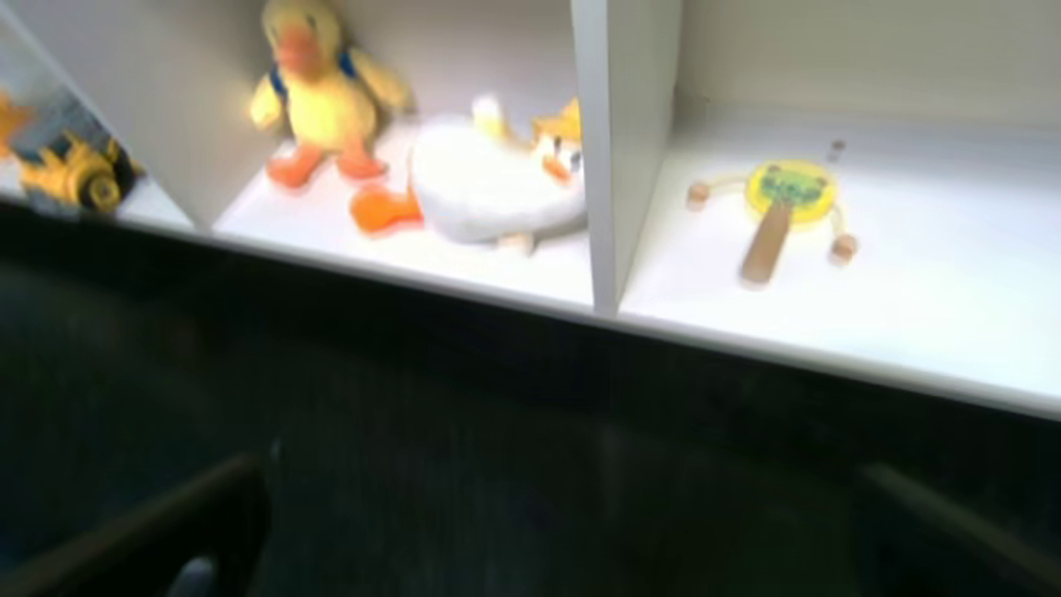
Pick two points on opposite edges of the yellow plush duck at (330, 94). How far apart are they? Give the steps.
Real size: about 11.6 cm
Edges: (256, 94), (410, 94)
Size in the image = 410 - 256 = 154 px
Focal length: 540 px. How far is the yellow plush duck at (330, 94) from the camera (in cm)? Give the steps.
Depth = focal length * real size / size in the image = 540 * 11.6 / 154 = 40.7 cm
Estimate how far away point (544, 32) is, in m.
0.374
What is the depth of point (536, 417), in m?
0.376
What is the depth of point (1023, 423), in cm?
32.9
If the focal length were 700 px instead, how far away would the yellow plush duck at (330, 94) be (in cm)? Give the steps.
Depth = focal length * real size / size in the image = 700 * 11.6 / 154 = 52.7 cm
